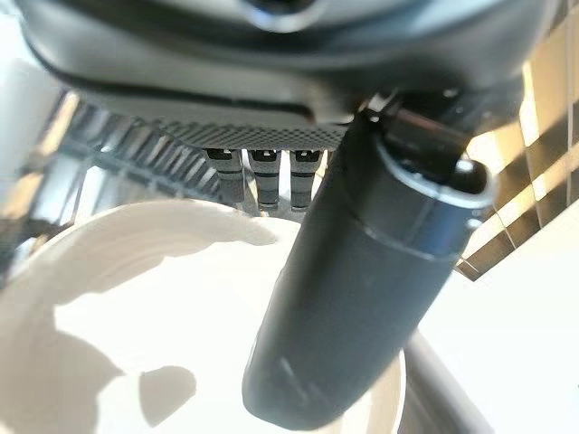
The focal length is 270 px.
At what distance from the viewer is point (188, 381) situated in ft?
0.517

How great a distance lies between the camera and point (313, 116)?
0.063 meters

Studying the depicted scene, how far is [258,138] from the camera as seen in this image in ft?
0.256

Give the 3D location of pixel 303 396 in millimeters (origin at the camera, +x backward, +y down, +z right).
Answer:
(-69, 41, 0)

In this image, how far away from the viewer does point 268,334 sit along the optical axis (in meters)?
0.069

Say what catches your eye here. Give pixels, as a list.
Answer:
- pale plate [154,297]

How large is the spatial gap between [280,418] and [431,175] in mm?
71

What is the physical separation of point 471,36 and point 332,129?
0.034 meters

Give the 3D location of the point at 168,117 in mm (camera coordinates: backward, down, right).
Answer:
(-63, -26, -30)

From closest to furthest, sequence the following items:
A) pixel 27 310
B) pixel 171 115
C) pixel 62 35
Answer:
pixel 62 35
pixel 171 115
pixel 27 310

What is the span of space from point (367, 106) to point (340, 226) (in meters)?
0.025

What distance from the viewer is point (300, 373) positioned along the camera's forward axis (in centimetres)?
6.6

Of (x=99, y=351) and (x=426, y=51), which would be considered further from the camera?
(x=99, y=351)

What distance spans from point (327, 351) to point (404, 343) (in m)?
0.020

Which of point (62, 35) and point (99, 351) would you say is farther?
point (99, 351)

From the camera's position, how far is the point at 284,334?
6.4 centimetres

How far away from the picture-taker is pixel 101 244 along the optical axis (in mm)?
154

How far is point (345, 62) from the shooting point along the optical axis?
0.044 metres
